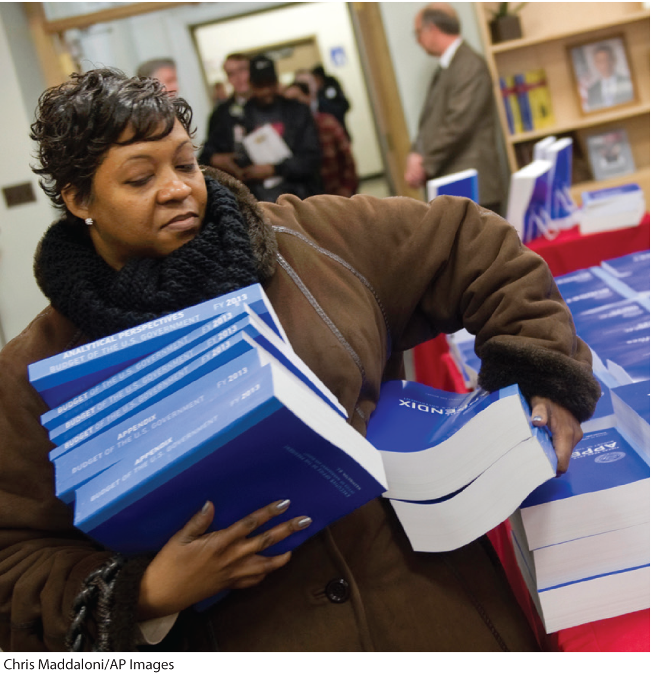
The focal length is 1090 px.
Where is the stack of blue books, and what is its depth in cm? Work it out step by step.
Pixel: (199, 427)
Endpoints: (43, 416), (377, 451)
Apparent size = √((377 − 43)² + (451 − 416)²) = 336 px
Real size ≈ 35.9 cm
Depth = focal length × real size ÷ apparent size = 1090 × 35.9 ÷ 336 = 116.5 cm
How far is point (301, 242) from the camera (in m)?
1.45
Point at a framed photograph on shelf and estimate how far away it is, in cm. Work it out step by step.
Pixel: (602, 74)
Endpoints: (597, 40), (607, 109)
Apparent size = √((607 − 597)² + (109 − 40)²) = 70 px
Real size ≈ 30.5 cm
Depth = focal length × real size ÷ apparent size = 1090 × 30.5 ÷ 70 = 474.9 cm
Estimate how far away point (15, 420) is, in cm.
131.2
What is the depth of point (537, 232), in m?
3.04
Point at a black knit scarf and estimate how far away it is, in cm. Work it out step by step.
Pixel: (145, 277)
Endpoints: (44, 293), (251, 249)
Apparent size = √((251 − 44)² + (293 − 249)²) = 212 px
Real size ≈ 26.4 cm
Depth = focal length × real size ÷ apparent size = 1090 × 26.4 ÷ 212 = 135.7 cm
